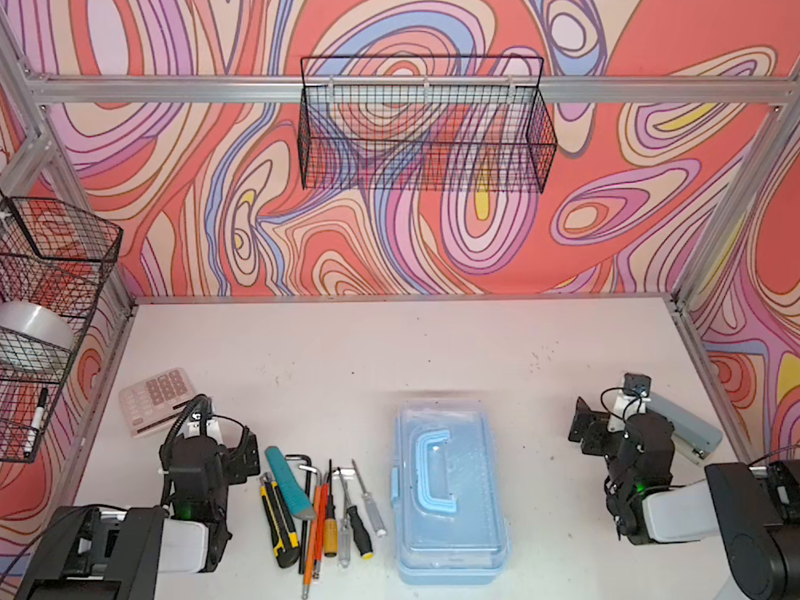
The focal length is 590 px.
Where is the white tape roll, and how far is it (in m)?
(34, 341), 0.713 m
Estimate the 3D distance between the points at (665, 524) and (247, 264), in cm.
89.8
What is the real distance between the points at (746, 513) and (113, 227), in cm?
86.2
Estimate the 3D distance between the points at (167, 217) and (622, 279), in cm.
95.2
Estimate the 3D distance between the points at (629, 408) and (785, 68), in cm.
60.2
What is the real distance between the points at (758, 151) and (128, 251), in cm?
117.7
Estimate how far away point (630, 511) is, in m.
0.752
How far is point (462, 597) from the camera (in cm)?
84.2
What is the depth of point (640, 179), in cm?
106.9
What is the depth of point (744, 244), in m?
1.086
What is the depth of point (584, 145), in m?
1.034
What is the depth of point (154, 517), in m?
0.506
